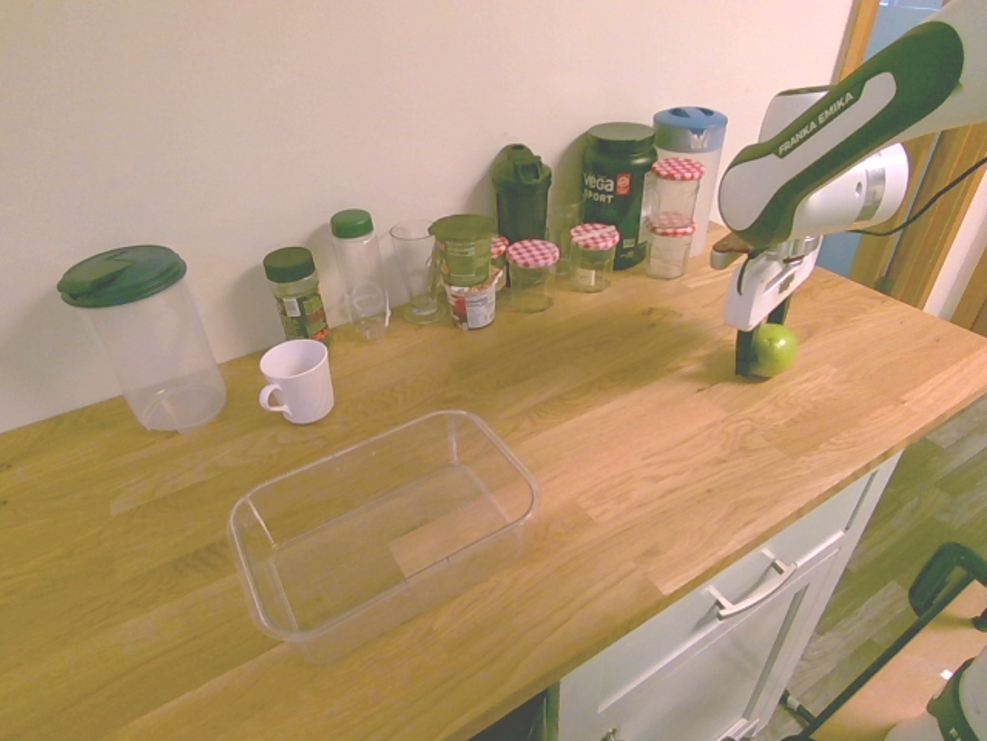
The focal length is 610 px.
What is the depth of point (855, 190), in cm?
56.3
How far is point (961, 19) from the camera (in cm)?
39.6
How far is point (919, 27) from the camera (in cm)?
41.4
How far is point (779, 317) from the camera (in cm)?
82.2
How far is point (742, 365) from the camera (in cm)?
79.2
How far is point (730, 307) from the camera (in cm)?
71.1
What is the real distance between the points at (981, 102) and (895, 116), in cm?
4.8
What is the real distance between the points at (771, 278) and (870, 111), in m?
0.28
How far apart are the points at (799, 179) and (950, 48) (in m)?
0.14
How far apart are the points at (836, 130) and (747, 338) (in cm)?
32.4
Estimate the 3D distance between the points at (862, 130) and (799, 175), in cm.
6.4
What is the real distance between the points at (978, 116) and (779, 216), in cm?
15.7
